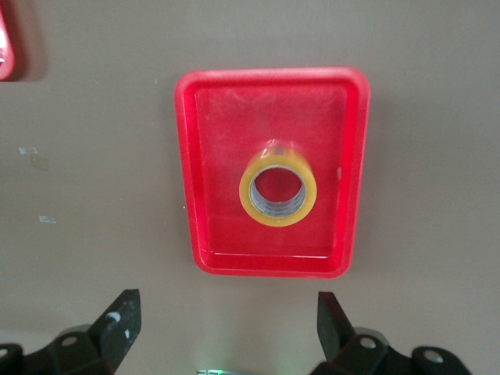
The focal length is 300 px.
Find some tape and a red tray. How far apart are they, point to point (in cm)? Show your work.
Tape: at (269, 212), depth ≈ 46.4 cm
Red tray: at (233, 112), depth ≈ 45.1 cm
Difference in the image plane ≈ 16.0 cm
Depth difference = 46.4 - 45.1 = 1.3 cm
Straight-line distance = √(difference in the image plane² + depth difference²) = √(16.0² + 1.3²) = 16.1 cm
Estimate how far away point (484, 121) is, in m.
0.42
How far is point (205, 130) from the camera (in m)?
0.47
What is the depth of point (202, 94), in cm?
44.3
